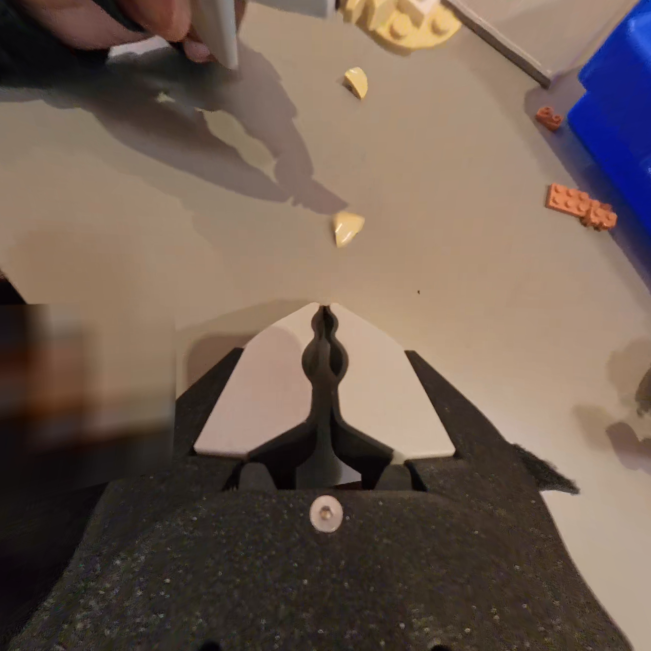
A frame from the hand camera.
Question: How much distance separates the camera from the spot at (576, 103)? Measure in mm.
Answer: 174 mm.

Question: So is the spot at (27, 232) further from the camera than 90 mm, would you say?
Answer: Yep.

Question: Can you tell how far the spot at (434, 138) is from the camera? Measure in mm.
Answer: 175 mm.

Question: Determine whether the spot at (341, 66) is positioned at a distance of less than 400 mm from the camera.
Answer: Yep.

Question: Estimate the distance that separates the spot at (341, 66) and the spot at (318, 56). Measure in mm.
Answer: 16 mm.

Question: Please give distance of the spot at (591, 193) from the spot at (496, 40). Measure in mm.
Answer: 123 mm.

